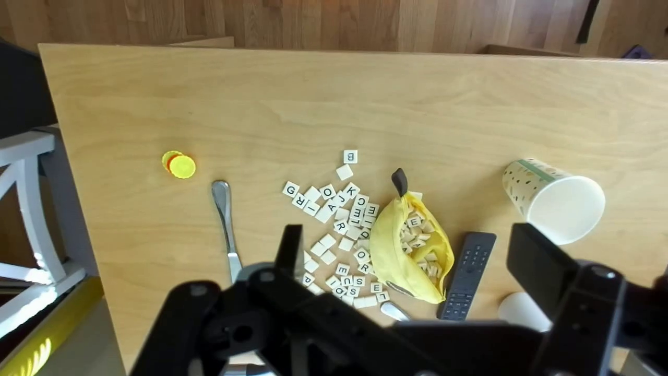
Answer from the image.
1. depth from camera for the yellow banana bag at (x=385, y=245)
approx. 21 in
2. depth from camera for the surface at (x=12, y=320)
approx. 32 in
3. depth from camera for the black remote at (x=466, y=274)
approx. 23 in
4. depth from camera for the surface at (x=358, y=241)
approx. 23 in
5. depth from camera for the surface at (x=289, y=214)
approx. 22 in
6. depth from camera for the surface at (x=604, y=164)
approx. 21 in
